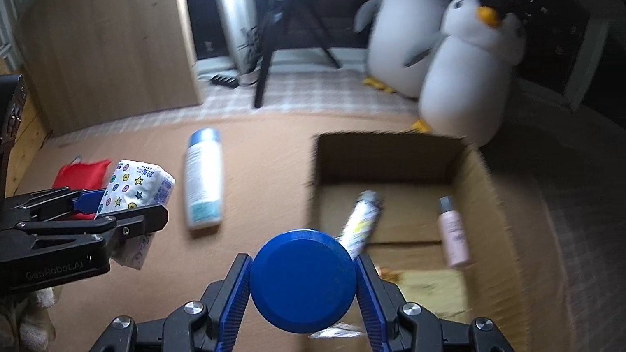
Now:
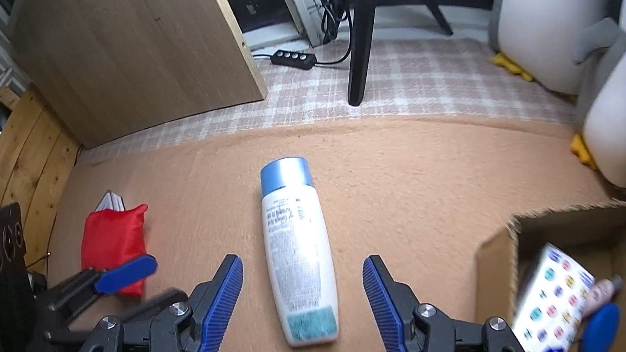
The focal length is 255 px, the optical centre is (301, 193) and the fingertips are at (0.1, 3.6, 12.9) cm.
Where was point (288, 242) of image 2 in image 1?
[198, 167]
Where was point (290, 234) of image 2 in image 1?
[199, 163]
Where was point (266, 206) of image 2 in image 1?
[189, 151]
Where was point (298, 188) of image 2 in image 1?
[209, 141]
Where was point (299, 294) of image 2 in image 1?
[200, 192]
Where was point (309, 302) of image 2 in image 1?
[205, 196]
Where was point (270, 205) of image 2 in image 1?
[191, 151]
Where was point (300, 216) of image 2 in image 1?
[207, 154]
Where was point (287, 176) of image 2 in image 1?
[204, 136]
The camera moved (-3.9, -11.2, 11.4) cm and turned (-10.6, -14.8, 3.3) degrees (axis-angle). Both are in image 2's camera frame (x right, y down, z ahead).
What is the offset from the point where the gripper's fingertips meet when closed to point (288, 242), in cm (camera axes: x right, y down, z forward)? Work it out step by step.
Match in image 1: (198, 167)
Lens distortion: small
Corrected for the turn = (198, 167) rotated by (10.6, 14.8, -3.3) degrees = (264, 125)
Disparity in y = 125 - 242 = -117 px
Pixels from centre = 125 - 193 = -68 px
Depth = (focal length * move down - pixels from centre * move ahead) / disparity = (255 * (-11.2) - (-68) * 11.4) / (-117) = (-2856 - (-775.2)) / (-117) = -2080.8 / (-117) = 17.8 cm
Right of the camera = (x - centre x) * depth / focal length = (288 - 301) * 17.8 / 255 = -0.9 cm
Down from the camera = (y - centre y) * depth / focal length = (242 - 193) * 17.8 / 255 = 3.4 cm
Offset = (right, down, depth) - fingertips = (-0.9, 3.4, 17.8) - (0.1, 3.6, 12.9) = (-1.0, -0.2, 4.9) cm
If I closed now, would that point be between the fingertips? no
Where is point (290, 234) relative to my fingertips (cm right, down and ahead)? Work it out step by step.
Match in image 1: (199, 163)
Lens distortion: small
Corrected for the turn = (199, 163) rotated by (10.6, 14.8, -3.3) degrees = (265, 121)
Disparity in y = 121 - 234 = -113 px
Pixels from centre = 121 - 193 = -72 px
Depth = (focal length * move down - pixels from centre * move ahead) / disparity = (255 * (-11.2) - (-72) * 11.4) / (-113) = (-2856 - (-820.8)) / (-113) = -2035.2 / (-113) = 18.0 cm
Right of the camera = (x - centre x) * depth / focal length = (290 - 301) * 18.0 / 255 = -0.8 cm
Down from the camera = (y - centre y) * depth / focal length = (234 - 193) * 18.0 / 255 = 2.9 cm
Offset = (right, down, depth) - fingertips = (-0.8, 2.9, 18.0) - (0.1, 3.6, 12.9) = (-0.9, -0.7, 5.1) cm
If I closed now, would that point be between the fingertips? no
